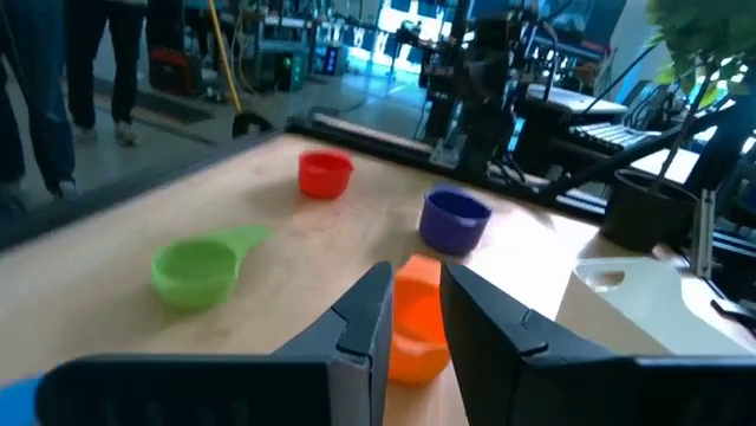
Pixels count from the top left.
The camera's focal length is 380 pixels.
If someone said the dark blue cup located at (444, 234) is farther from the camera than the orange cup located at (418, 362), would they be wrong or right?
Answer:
right
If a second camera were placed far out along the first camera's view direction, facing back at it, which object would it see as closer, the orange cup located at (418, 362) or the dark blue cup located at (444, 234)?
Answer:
the dark blue cup
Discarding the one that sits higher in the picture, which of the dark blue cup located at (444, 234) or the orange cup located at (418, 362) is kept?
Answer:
the orange cup
